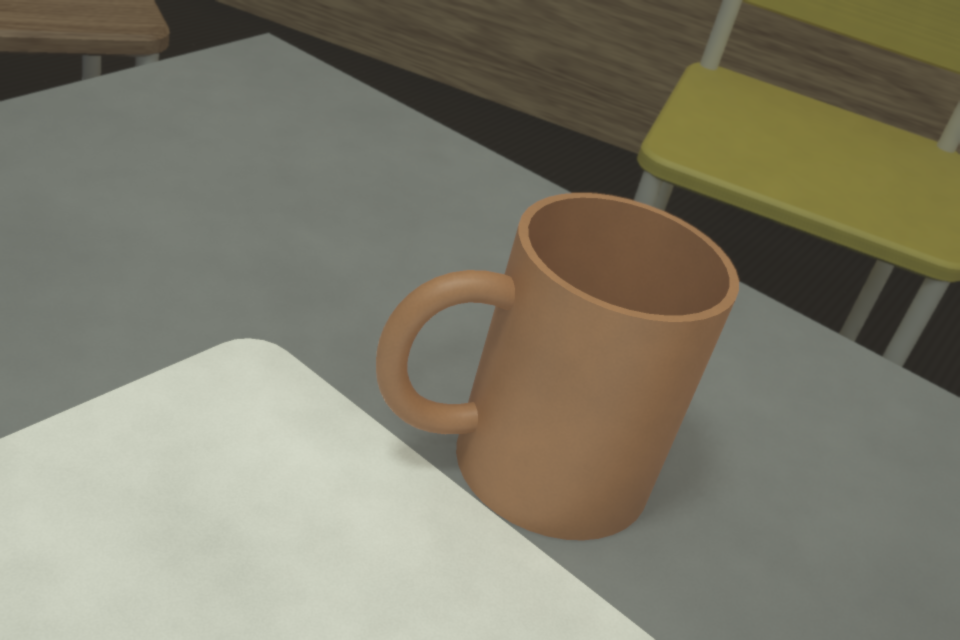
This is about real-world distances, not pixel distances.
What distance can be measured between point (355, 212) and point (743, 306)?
0.599 feet

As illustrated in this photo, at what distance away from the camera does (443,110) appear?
246.8 cm

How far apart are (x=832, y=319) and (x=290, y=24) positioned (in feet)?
4.742

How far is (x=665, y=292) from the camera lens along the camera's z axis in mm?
369

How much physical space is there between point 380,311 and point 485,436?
10.2 cm

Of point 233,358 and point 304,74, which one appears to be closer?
point 233,358

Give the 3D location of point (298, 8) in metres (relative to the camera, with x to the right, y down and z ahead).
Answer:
(-0.434, -0.744, 2.620)

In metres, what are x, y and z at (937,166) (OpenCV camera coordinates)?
(0.668, -0.224, 1.601)

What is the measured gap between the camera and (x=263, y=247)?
0.456 meters

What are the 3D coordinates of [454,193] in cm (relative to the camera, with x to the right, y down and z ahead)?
(-1.2, -6.1, 52.9)

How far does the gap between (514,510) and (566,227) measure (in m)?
0.094

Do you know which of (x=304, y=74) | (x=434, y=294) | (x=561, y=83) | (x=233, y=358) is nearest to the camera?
(x=434, y=294)

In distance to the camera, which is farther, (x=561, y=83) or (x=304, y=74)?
(x=561, y=83)

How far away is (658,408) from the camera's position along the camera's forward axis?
1.083 ft

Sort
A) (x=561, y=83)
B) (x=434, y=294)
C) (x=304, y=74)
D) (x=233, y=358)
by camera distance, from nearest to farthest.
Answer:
(x=434, y=294), (x=233, y=358), (x=304, y=74), (x=561, y=83)

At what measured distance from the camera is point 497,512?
1.179 ft

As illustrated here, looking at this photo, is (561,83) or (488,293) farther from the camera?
(561,83)

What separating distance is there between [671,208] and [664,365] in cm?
205.7

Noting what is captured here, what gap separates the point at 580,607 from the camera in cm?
33.6

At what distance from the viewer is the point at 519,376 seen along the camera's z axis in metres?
0.333

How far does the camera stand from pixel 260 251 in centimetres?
45.3

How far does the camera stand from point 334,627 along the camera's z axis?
12.18 inches

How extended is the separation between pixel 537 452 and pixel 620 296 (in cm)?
7.0
